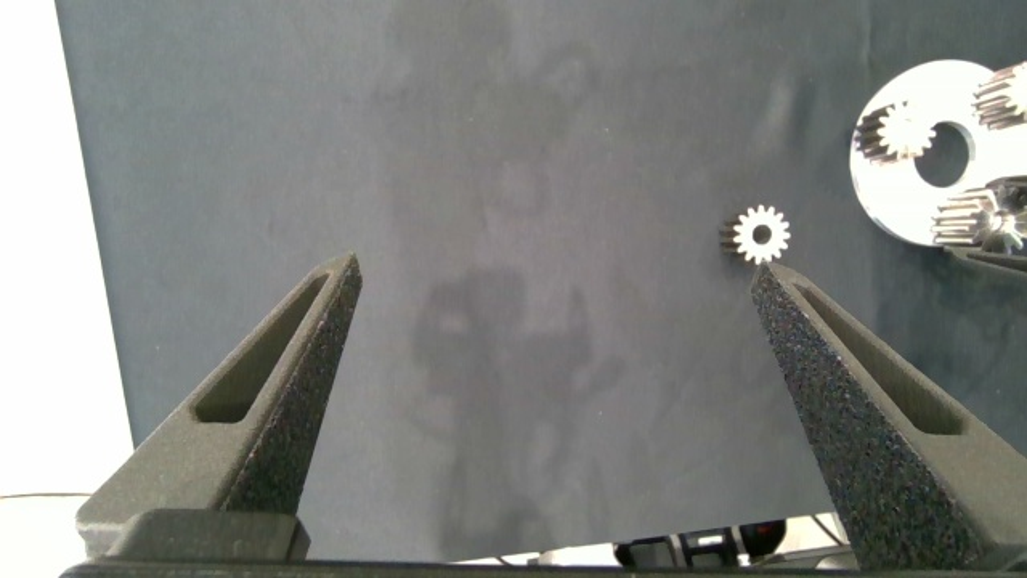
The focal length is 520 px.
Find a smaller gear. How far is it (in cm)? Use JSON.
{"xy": [755, 233], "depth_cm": 38.9}
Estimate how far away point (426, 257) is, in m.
0.392
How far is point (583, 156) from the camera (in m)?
0.393
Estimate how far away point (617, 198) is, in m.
0.397
